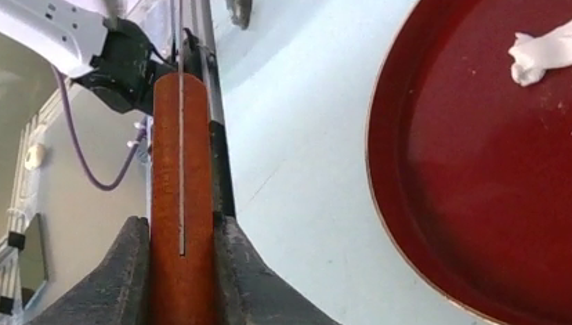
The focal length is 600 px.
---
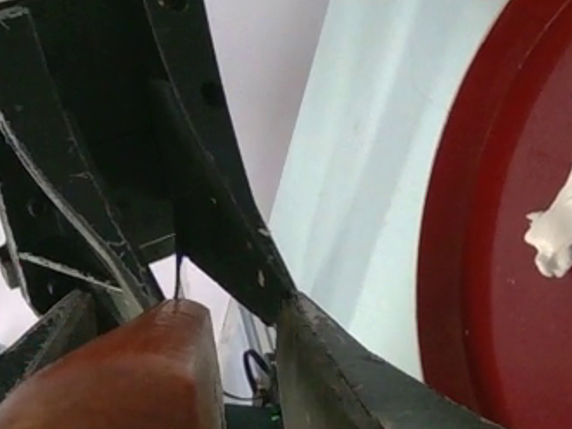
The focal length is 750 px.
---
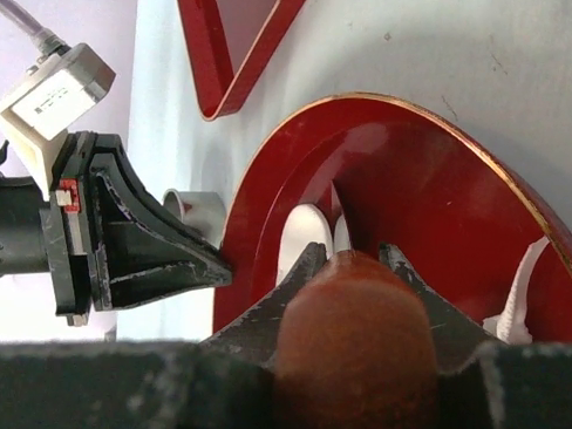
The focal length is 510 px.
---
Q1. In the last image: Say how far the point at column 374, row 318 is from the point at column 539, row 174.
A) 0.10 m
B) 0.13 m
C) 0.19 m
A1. B) 0.13 m

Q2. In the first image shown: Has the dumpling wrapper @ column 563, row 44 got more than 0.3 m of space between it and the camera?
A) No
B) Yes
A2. B) Yes

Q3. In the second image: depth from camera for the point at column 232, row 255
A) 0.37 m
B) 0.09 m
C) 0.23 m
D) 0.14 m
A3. C) 0.23 m

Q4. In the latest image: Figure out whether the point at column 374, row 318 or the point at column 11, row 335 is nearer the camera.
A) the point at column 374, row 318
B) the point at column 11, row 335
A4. A) the point at column 374, row 318

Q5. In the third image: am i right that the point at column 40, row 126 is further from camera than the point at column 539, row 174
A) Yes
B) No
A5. A) Yes

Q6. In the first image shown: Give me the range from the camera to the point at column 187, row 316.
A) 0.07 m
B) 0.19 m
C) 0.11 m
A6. C) 0.11 m

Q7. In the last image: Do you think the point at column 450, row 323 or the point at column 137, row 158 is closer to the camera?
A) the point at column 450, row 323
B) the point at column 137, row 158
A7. A) the point at column 450, row 323

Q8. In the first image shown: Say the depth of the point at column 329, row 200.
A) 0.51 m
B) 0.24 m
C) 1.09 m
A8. A) 0.51 m

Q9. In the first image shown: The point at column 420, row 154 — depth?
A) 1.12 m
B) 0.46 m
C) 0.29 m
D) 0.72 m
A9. B) 0.46 m

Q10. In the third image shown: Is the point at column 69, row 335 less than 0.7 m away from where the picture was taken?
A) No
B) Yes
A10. A) No

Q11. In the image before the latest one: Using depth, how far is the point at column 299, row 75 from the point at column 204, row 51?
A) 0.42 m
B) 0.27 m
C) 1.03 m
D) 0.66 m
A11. D) 0.66 m

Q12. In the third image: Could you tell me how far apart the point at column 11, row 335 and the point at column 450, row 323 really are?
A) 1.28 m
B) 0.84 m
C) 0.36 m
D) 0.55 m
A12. B) 0.84 m

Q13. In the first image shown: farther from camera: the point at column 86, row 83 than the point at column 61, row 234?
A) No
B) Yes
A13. A) No

